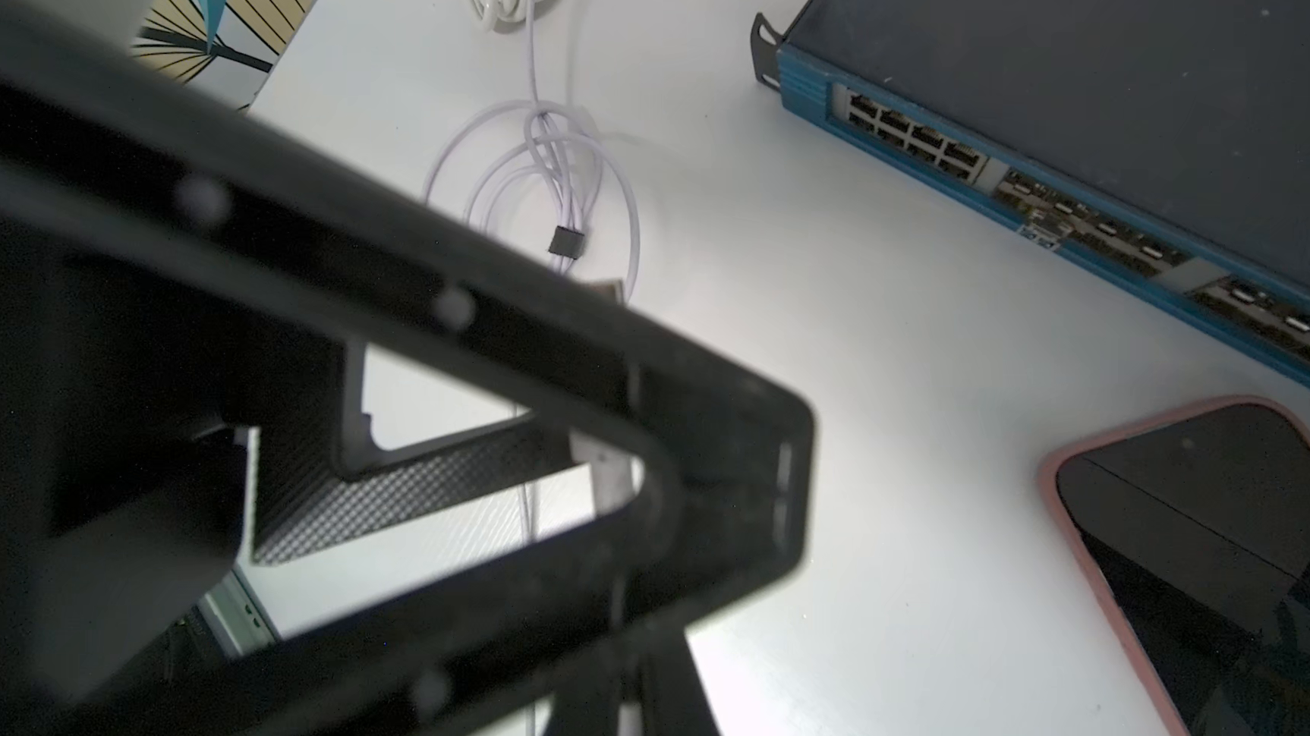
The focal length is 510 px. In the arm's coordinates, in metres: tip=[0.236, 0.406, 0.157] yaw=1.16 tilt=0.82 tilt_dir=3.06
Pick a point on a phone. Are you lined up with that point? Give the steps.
Phone: pixel (1202, 505)
Spot straight below the gripper: (736, 523)
Gap right in the image ~ 0.156 m
Gap up in the image ~ 0.011 m
Image right, in the arm's axes = (cos(yaw), sin(yaw)) = (cos(1.16), sin(1.16)) = (0.399, 0.917)
Image up, in the arm's axes = (-sin(yaw), cos(yaw)) = (-0.917, 0.399)
Move = gap right * image right + gap up * image up = 0.156 * (0.399, 0.917) + 0.011 * (-0.917, 0.399) = (0.052, 0.147) m
Target = tip + move = (0.236, 0.406) + (0.052, 0.147) = (0.288, 0.553) m
Length of the move = sqrt(0.052**2 + 0.147**2) = 0.156 m
Lined up (within 0.02 m)? 0.156 >= 0.02, so no
